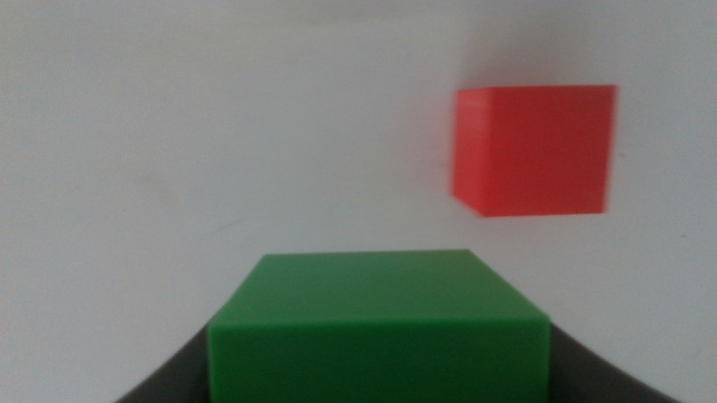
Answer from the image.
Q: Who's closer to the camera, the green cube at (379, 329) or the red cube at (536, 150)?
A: the green cube
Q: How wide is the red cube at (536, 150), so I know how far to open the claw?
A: 2.4 in
